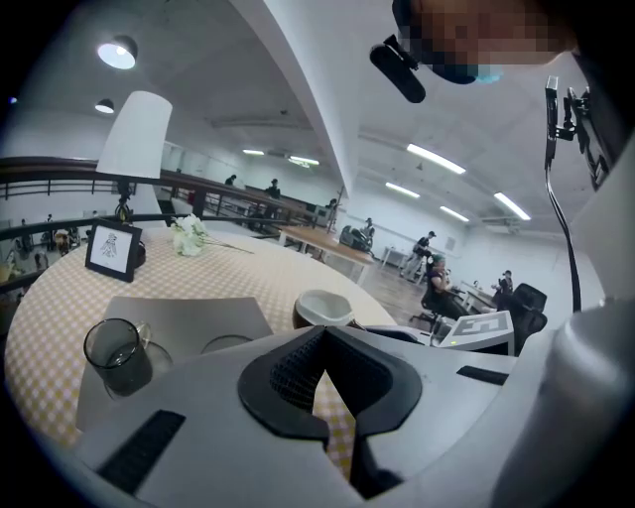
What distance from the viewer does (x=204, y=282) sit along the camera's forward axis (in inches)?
11.63

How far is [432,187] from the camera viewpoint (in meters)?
4.150

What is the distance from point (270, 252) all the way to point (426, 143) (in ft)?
13.543

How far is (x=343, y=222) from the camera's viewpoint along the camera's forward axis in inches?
223.11

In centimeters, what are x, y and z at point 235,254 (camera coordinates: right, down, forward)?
(-30.4, 0.4, 49.3)

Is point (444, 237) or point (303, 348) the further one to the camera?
point (444, 237)

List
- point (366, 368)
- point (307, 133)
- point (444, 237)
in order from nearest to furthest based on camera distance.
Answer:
point (366, 368)
point (307, 133)
point (444, 237)

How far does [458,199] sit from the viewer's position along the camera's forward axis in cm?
400.2

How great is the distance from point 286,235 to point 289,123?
3636 mm

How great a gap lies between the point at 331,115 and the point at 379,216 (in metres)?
4.375

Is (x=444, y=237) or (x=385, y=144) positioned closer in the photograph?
(x=385, y=144)

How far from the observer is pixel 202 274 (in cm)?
31.7

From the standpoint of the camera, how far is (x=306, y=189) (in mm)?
5092

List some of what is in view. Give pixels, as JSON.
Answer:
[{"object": "black metal railing", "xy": [60, 166]}]

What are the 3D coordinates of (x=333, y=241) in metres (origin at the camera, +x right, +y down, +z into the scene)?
(0.139, -0.133, 1.681)

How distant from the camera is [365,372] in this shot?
6.1 cm

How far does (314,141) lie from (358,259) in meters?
4.193

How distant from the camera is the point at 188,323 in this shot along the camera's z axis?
0.477 feet
